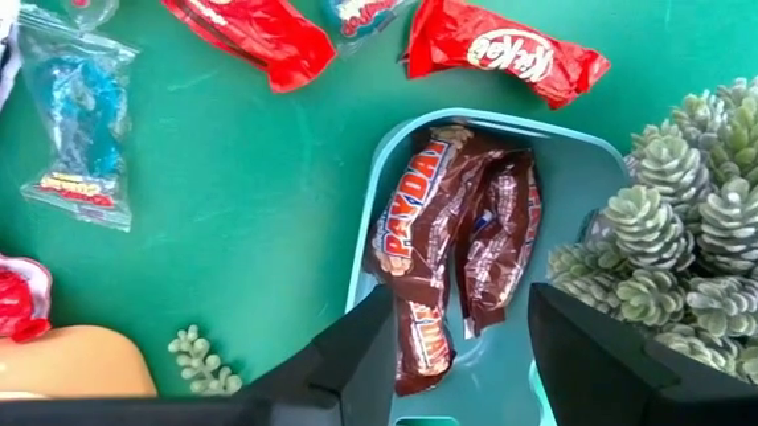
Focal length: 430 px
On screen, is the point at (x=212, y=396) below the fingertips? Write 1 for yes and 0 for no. 1
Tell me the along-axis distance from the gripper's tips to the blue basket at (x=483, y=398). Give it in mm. 89 mm
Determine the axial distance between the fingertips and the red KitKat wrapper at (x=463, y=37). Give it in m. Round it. 0.09 m
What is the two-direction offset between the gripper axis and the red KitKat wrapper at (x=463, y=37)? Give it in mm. Right: 7 mm and up: 70 mm
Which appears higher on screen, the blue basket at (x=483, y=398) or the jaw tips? The jaw tips
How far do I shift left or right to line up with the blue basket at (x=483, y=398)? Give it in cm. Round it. Right: 2 cm
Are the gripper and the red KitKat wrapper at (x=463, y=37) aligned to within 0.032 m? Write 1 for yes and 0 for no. 0
